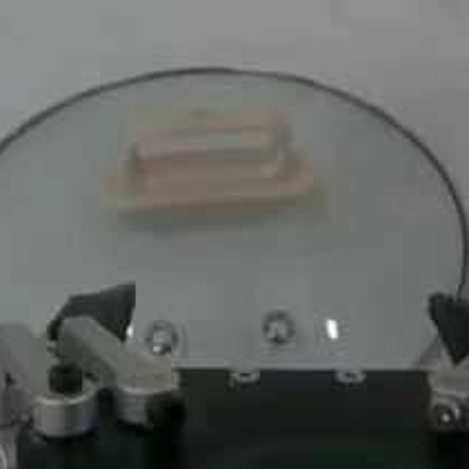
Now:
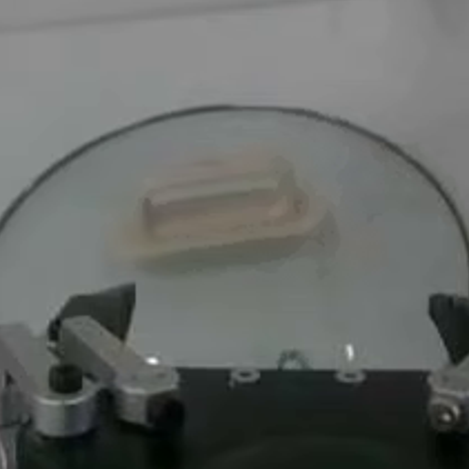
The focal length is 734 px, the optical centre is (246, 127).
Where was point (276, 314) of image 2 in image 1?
[262, 275]
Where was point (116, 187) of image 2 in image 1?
[101, 141]
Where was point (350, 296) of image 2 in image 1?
[339, 262]
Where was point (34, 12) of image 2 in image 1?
out of view
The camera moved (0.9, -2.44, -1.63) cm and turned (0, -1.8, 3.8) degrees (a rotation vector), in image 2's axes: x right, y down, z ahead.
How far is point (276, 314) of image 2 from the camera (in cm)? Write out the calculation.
Same point in image 1: (262, 275)
Lens distortion: small
Without the rotation = (262, 275) rotated by (0, 1.8, -3.8) degrees = (295, 273)
Disparity in y = 273 - 314 = -41 px
Pixels from centre = 273 - 127 = 146 px
Depth = (focal length · move down - pixels from centre · move ahead) / disparity = (734 · (-2.44) - 146 · (-1.63)) / (-41) = (-1790.96 - (-237.98)) / (-41) = -1552.98 / (-41) = 37.9 cm
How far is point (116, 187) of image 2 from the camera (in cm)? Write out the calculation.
Same point in image 1: (101, 141)
Lens distortion: small
Without the rotation = (101, 141) rotated by (0, 1.8, -3.8) degrees = (126, 150)
Disparity in y = 150 - 187 = -37 px
Pixels from centre = 150 - 127 = 23 px
Depth = (focal length · move down - pixels from centre · move ahead) / disparity = (734 · (-2.44) - 23 · (-1.63)) / (-37) = (-1790.96 - (-37.49)) / (-37) = -1753.47 / (-37) = 47.4 cm
